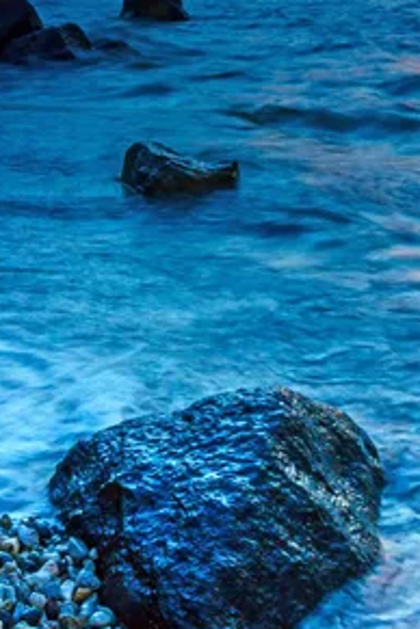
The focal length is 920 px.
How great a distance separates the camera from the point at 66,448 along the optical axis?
5257mm

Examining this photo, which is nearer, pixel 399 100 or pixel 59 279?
pixel 59 279

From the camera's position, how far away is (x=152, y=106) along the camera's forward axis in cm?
1963

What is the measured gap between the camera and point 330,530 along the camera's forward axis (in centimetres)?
411

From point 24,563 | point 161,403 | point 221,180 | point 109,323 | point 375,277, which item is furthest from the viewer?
point 221,180

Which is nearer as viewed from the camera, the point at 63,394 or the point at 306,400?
the point at 306,400

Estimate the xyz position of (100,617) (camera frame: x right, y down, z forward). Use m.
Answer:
(-0.42, 1.15, 3.79)

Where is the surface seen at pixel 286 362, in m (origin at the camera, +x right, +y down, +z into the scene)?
(0.54, 0.33, 6.56)

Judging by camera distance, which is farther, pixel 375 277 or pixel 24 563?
pixel 375 277

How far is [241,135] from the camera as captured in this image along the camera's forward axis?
16.5 meters

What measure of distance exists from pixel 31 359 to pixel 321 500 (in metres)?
2.82

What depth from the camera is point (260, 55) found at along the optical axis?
98.6 feet

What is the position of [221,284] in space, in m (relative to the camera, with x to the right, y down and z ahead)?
(0.11, -0.27, 8.20)

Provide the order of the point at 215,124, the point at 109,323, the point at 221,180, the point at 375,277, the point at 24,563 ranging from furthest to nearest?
the point at 215,124
the point at 221,180
the point at 375,277
the point at 109,323
the point at 24,563

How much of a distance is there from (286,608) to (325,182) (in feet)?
30.3

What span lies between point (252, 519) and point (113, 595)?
62 centimetres

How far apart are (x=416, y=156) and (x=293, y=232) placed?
18.3ft

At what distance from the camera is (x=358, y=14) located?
55661 millimetres

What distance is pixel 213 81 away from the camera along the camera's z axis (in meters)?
24.0

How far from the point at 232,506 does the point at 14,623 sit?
95 cm

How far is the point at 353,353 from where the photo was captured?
22.0 ft

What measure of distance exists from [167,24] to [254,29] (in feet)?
15.2

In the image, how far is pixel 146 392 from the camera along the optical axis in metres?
5.93
